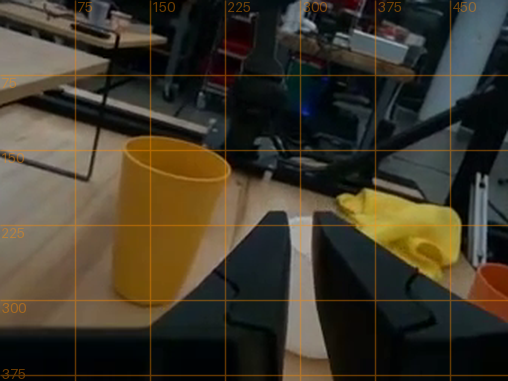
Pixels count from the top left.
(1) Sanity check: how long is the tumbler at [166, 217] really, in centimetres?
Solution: 13.7 centimeters.
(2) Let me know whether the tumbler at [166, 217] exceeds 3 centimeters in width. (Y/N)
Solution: Y.
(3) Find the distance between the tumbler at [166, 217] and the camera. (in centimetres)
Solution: 36.1 centimeters.
